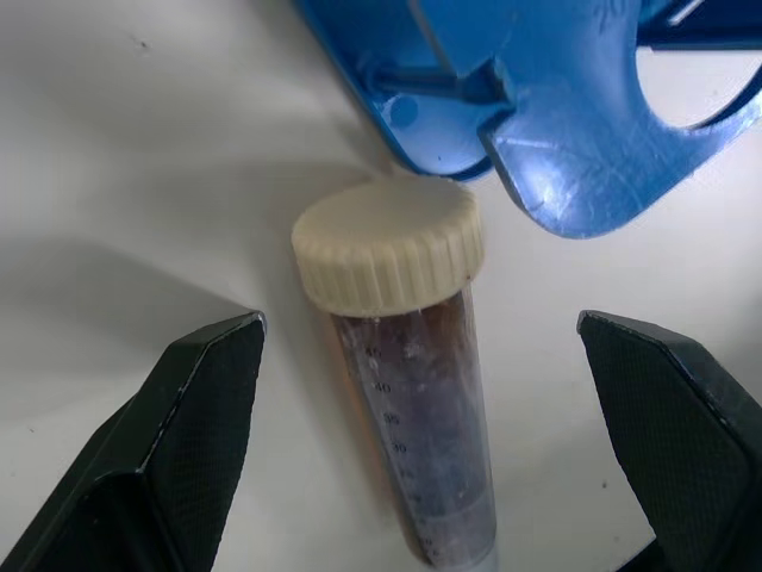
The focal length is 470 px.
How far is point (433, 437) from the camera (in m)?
0.103
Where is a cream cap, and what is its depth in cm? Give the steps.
Pixel: (391, 243)
Edges: (299, 271), (480, 221)
Span in pixels = √((480 − 299)² + (271 − 221)²) = 188 px
True span ≈ 3.5 cm
Distance from the camera = focal length × true span ÷ span in pixels = 470 × 3.5 ÷ 188 = 8.8 cm
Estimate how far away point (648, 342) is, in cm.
7.7
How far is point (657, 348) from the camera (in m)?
0.074
